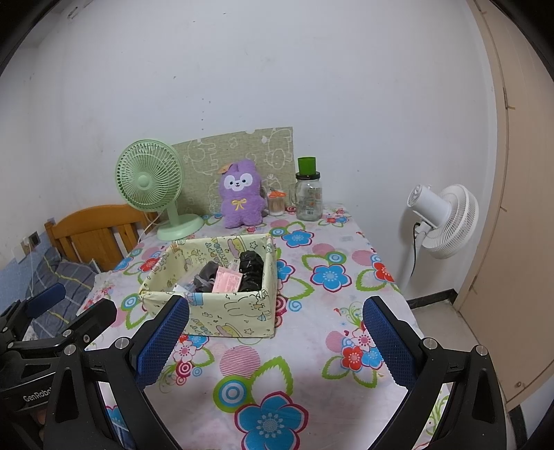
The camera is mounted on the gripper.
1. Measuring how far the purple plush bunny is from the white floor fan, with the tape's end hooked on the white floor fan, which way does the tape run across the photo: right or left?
Left.
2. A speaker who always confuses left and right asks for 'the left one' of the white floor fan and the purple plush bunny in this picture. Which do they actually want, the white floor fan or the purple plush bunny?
The white floor fan.
